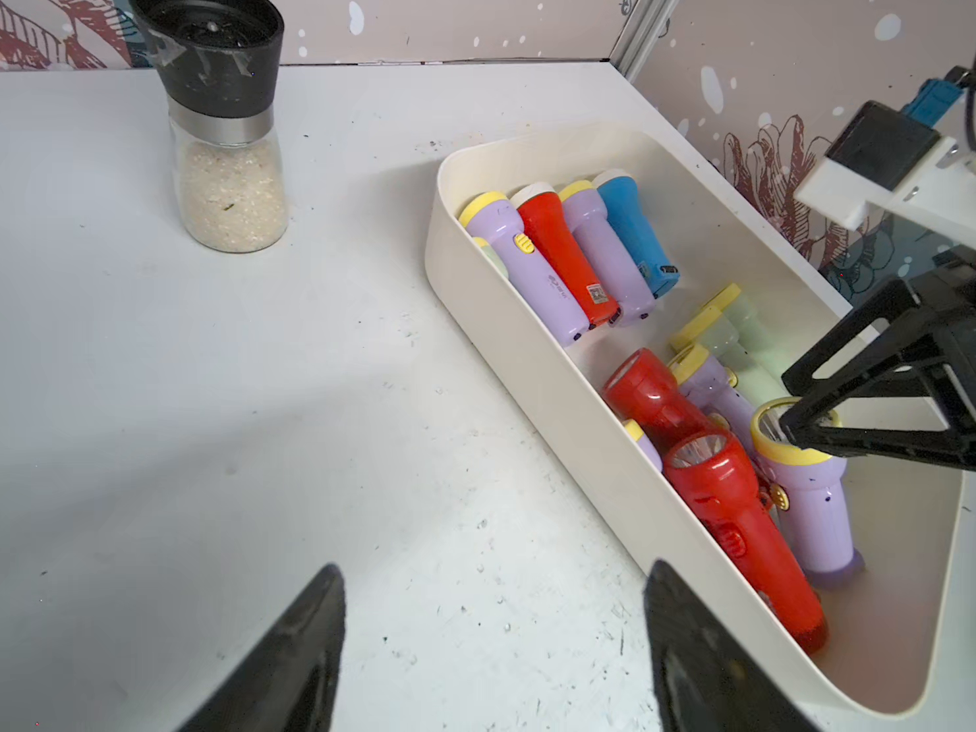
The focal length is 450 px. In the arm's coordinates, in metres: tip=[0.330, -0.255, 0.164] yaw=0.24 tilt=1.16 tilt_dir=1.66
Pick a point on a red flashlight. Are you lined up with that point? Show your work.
Red flashlight: at (708, 472)
Spot straight below the gripper: (384, 645)
Gap right in the image ≈ 0.157 m
Gap up in the image ≈ 0.074 m
Image right, in the arm's axes = (cos(yaw), sin(yaw)) = (cos(0.24), sin(0.24)) = (0.971, 0.238)
Image up, in the arm's axes = (-sin(yaw), cos(yaw)) = (-0.238, 0.971)
Move = gap right * image right + gap up * image up = 0.157 * (0.971, 0.238) + 0.074 * (-0.238, 0.971) = (0.135, 0.109) m
Target = tip + move = (0.330, -0.255) + (0.135, 0.109) = (0.465, -0.146) m
Distance to move = sqrt(0.135^2 + 0.109^2) = 0.174 m
Lined up (within 0.02 m)? 0.174 >= 0.02, so no
